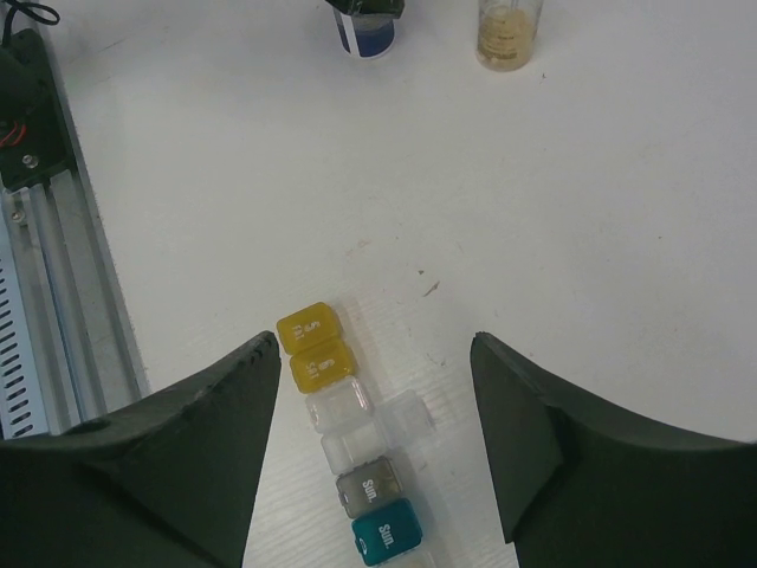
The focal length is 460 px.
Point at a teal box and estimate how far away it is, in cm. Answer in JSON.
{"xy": [387, 533], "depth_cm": 28.3}
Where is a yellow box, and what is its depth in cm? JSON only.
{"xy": [322, 366], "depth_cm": 32.2}
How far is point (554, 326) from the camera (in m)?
0.331
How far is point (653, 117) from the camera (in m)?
0.371
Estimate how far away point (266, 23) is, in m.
0.463
